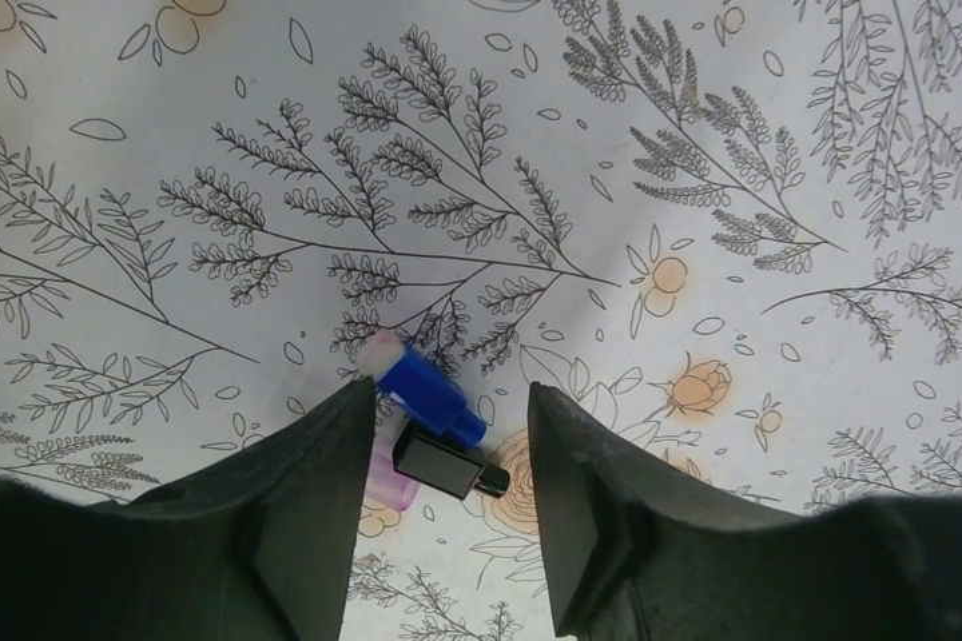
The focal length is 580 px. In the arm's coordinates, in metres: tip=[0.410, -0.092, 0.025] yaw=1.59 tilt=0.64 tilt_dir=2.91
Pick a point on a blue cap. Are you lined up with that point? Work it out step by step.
Blue cap: pixel (428, 390)
Going straight down, the gripper lands at: (445, 394)
Error right in the picture ≈ -0.005 m
Error up in the picture ≈ 0.001 m
Picture right, in the arm's axes = (cos(yaw), sin(yaw)) = (cos(1.59), sin(1.59)) = (-0.019, 1.000)
Picture up, in the arm's axes = (-sin(yaw), cos(yaw)) = (-1.000, -0.019)
Move = error right · picture right + error up · picture up = -0.005 · (-0.019, 1.000) + 0.001 · (-1.000, -0.019) = (-0.001, -0.005) m
New position = tip + move = (0.410, -0.092) + (-0.001, -0.005) = (0.409, -0.097) m
Distance to move = √((-0.001)² + (-0.005)²) = 0.005 m
Lined up (within 0.02 m)? 0.005 < 0.02, so yes
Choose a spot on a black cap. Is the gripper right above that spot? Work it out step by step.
Black cap: pixel (441, 462)
Going straight down, the gripper lands at: (445, 394)
Error right in the picture ≈ -0.001 m
Error up in the picture ≈ -0.019 m
Picture right, in the arm's axes = (cos(yaw), sin(yaw)) = (cos(1.59), sin(1.59)) = (-0.019, 1.000)
Picture up, in the arm's axes = (-sin(yaw), cos(yaw)) = (-1.000, -0.019)
Move = error right · picture right + error up · picture up = -0.001 · (-0.019, 1.000) + (-0.019) · (-1.000, -0.019) = (0.019, -0.001) m
New position = tip + move = (0.410, -0.092) + (0.019, -0.001) = (0.429, -0.093) m
Distance to move = √(0.019² + (-0.001)²) = 0.019 m
Lined up (within 0.02 m)? 0.019 < 0.02, so yes
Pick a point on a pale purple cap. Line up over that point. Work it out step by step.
Pale purple cap: pixel (392, 488)
Going straight down, the gripper lands at: (445, 394)
Error right in the picture ≈ -0.016 m
Error up in the picture ≈ -0.027 m
Picture right, in the arm's axes = (cos(yaw), sin(yaw)) = (cos(1.59), sin(1.59)) = (-0.019, 1.000)
Picture up, in the arm's axes = (-sin(yaw), cos(yaw)) = (-1.000, -0.019)
Move = error right · picture right + error up · picture up = -0.016 · (-0.019, 1.000) + (-0.027) · (-1.000, -0.019) = (0.027, -0.015) m
New position = tip + move = (0.410, -0.092) + (0.027, -0.015) = (0.437, -0.107) m
Distance to move = √(0.027² + (-0.015)²) = 0.031 m
Lined up to begin with (within 0.02 m)? 0.031 ≥ 0.02, so no
